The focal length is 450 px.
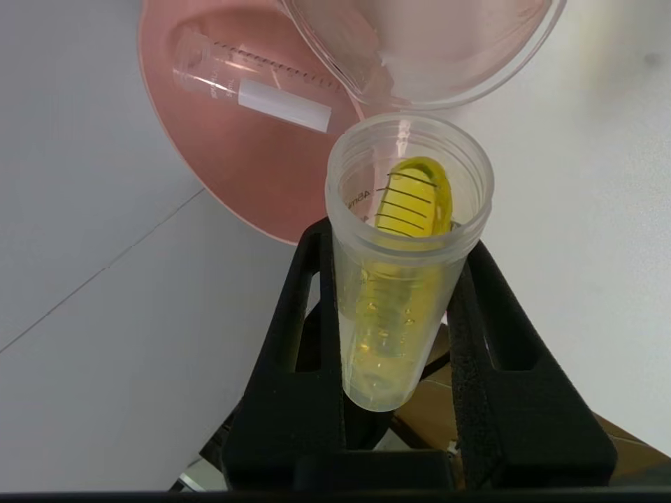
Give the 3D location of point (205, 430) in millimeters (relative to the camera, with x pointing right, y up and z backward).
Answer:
(-187, -259, -659)

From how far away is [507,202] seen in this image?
26.2 cm

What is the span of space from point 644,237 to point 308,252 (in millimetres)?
202

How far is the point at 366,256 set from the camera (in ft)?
0.308

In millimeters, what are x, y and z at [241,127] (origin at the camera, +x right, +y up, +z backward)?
(-61, 81, -295)

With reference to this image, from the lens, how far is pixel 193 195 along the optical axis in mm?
446

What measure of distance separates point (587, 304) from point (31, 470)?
0.470 meters

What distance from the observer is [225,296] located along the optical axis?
1.897 ft

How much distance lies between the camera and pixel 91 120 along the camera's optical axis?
31.2cm

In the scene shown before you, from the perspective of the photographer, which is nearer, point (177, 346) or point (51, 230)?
point (51, 230)

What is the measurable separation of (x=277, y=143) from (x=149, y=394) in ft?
1.161

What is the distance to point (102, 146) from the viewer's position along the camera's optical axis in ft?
1.084

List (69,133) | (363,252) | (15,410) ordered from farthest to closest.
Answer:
1. (15,410)
2. (69,133)
3. (363,252)

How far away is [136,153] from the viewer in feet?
1.186

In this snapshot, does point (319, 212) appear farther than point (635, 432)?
No

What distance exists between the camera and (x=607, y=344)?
29.1 cm

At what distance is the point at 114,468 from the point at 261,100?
45.5 centimetres

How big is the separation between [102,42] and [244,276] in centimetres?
35.3

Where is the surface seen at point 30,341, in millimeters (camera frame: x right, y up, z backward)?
(-236, -70, -356)

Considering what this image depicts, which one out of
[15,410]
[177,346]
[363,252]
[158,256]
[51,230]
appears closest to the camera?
[363,252]

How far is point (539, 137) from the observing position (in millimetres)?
225

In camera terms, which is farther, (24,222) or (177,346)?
(177,346)

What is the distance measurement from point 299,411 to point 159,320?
450mm
